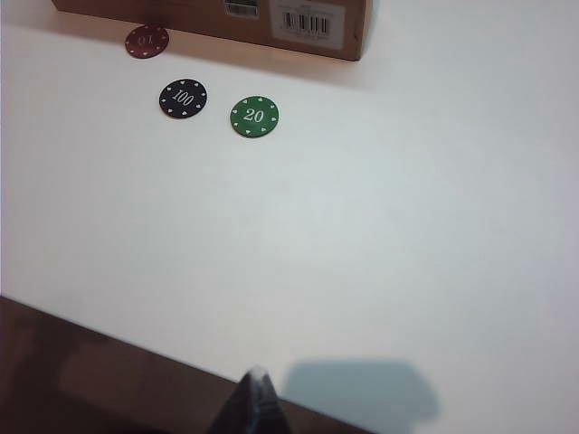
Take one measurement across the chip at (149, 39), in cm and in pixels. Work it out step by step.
Actual size ≈ 3.9 cm
Opposite edges: (129, 53), (165, 29)
Size in pixels = √((165 − 129)² + (53 − 29)²) = 43 px
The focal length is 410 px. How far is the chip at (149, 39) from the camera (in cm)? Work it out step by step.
Distance = focal length × actual size ÷ size in pixels = 410 × 3.9 ÷ 43 = 37.2 cm
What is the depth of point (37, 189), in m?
0.310
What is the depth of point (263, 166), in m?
0.307
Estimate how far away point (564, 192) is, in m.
0.284
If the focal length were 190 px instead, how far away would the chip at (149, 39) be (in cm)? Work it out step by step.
Distance = focal length × actual size ÷ size in pixels = 190 × 3.9 ÷ 43 = 17.2 cm
